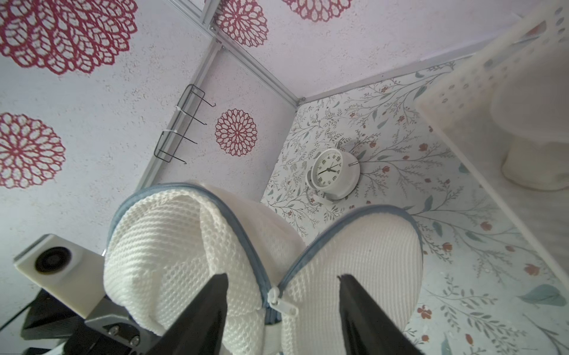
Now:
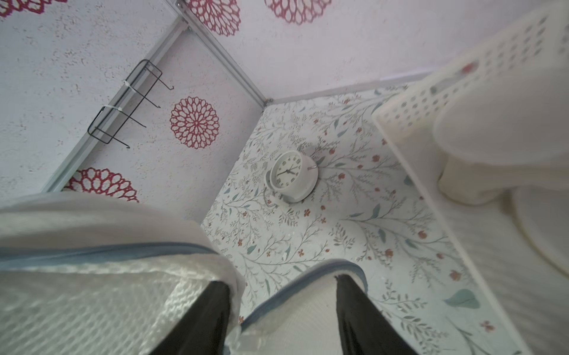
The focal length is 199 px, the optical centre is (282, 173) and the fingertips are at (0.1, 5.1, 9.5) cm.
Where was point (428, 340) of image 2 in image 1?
[503, 338]
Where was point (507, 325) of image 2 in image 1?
out of view
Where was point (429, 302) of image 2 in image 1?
[501, 298]
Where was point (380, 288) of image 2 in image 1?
[440, 283]
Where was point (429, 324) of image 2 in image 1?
[502, 322]
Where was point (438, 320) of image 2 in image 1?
[513, 317]
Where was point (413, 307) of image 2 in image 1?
[481, 303]
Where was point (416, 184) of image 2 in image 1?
[472, 171]
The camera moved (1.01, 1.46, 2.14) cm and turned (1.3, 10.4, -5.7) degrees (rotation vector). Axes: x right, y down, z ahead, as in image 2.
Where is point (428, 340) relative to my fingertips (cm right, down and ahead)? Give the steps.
In image 1: (503, 338)
Lens distortion: small
With the camera's turn undone = (503, 338) rotated by (-1.3, -10.4, 5.7) degrees = (424, 337)
Shift in x = 424 - 428 = -4 px, too small to triangulate
Estimated depth ≈ 24.1 cm
Right of the camera ≈ 17.9 cm
Down from the camera ≈ 18.9 cm
From the fingertips = (right, down, depth) - fingertips = (17.9, 18.9, 24.1) - (0.1, 5.1, 9.5) = (17.8, 13.8, 14.6) cm
Would closing now pinch that exact spot? no
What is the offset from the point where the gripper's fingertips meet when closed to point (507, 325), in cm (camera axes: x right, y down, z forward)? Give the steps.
In image 1: out of view, so can't triangulate
Estimated depth ≈ 17.6 cm
Right of the camera ≈ 20.0 cm
Down from the camera ≈ 12.6 cm
From the fingertips = (right, down, depth) - fingertips = (20.0, 12.6, 17.6) - (0.1, 5.1, 9.5) = (19.9, 7.5, 8.1) cm
Would closing now pinch that exact spot? no
